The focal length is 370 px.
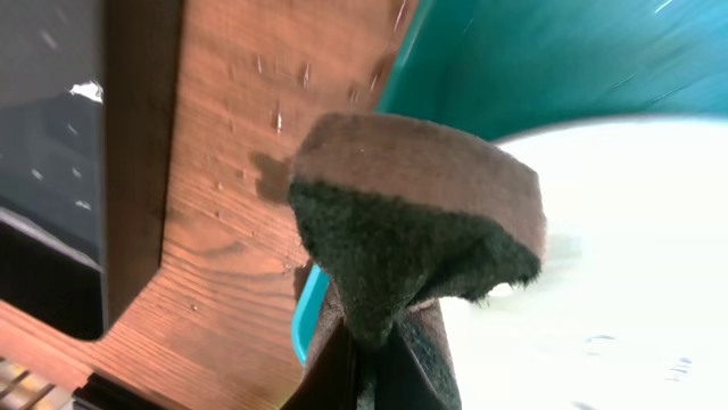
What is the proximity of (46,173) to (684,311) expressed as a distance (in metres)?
0.297

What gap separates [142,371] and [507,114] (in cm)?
30.7

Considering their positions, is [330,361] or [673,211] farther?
[673,211]

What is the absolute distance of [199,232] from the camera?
190 mm

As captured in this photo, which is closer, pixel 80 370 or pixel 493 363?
pixel 493 363

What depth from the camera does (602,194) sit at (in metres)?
0.121

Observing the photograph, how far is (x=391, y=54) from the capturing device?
124 millimetres

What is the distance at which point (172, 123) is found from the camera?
16.3 cm

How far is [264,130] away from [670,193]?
0.144 m

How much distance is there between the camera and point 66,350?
29.5 centimetres

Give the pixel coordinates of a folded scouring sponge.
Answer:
[415, 216]

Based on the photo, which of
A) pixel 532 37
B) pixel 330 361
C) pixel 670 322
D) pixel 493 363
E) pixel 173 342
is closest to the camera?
pixel 330 361

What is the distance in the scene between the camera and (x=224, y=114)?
6.03 inches

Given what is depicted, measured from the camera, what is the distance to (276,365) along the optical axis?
223 mm

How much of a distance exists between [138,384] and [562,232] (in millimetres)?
321

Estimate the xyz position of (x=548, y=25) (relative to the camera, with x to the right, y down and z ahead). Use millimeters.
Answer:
(53, -52, 105)

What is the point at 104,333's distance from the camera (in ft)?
0.575

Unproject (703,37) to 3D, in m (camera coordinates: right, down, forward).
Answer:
(0.090, -0.045, 0.097)
